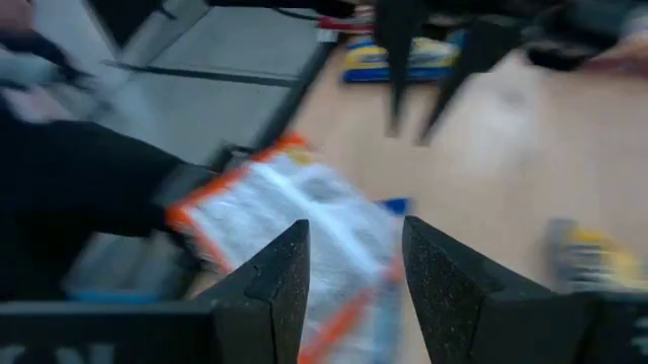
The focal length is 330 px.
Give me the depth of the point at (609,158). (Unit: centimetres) around 28.1 centimeters
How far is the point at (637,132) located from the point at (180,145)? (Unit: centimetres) around 160.1 centimeters
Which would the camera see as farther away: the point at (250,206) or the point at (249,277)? the point at (250,206)
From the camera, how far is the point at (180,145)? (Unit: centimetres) around 157.0 centimeters
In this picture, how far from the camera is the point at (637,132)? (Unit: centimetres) around 29.5 centimeters
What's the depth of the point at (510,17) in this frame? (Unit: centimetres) around 17.5 centimeters
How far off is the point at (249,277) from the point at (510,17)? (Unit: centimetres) around 19.1 centimeters
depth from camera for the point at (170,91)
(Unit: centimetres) around 187.9 centimeters
